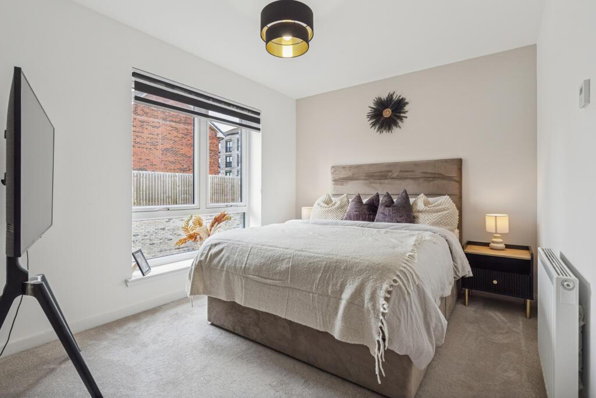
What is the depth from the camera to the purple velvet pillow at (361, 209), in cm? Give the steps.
Opposite edges: (347, 207), (378, 207)
Actual size parallel to the image plane ≈ 34.5 cm
Apparent size = 378 - 347 = 31 px
Focal length ≈ 260 px
Distance from the camera = focal length · actual size / apparent size = 260 · 34.5 / 31 = 289.4 cm
